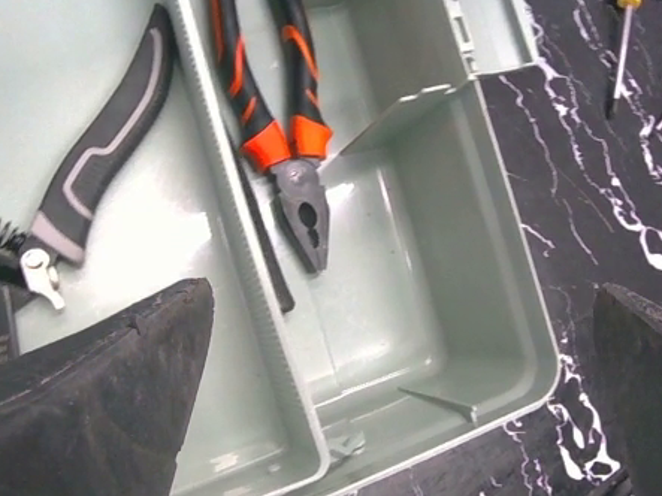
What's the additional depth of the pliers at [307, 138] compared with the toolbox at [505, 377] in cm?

5.1 centimetres

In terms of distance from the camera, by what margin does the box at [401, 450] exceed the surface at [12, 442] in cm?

21.1 centimetres

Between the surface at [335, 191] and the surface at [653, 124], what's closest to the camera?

The surface at [335, 191]

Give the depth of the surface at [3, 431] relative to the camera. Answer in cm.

8.0 centimetres

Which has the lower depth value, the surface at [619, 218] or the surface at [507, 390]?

The surface at [507, 390]

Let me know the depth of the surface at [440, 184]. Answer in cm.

36.2 centimetres

